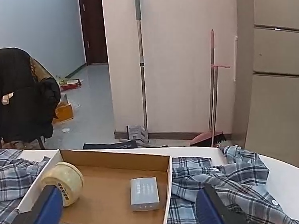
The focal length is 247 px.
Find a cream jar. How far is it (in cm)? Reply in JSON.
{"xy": [65, 180], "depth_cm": 38.8}
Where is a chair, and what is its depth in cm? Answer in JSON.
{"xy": [11, 94], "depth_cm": 147.9}
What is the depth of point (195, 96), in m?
1.76
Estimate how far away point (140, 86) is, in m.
1.82
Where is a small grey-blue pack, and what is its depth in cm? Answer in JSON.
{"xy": [144, 194], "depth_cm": 41.0}
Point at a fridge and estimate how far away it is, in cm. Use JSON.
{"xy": [284, 17], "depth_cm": 97.7}
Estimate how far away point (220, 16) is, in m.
1.47
